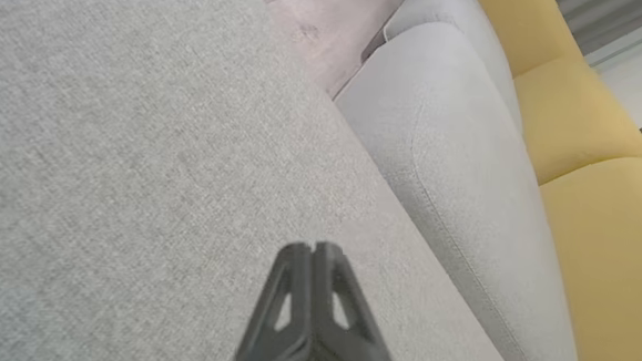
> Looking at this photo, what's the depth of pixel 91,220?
Somewhere near 15.8 cm.
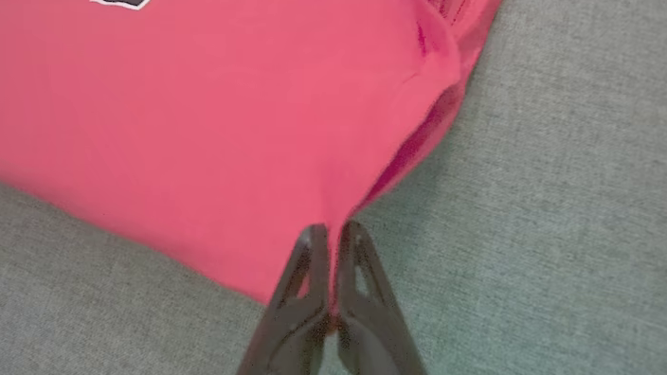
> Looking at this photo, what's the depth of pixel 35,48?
Somewhere near 20.9 cm.
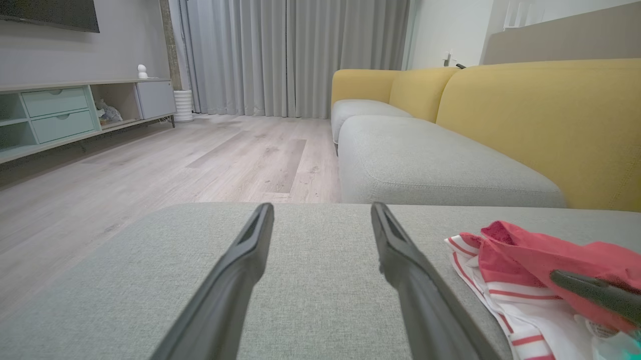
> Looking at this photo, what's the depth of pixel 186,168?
Somewhere near 155.8 cm.
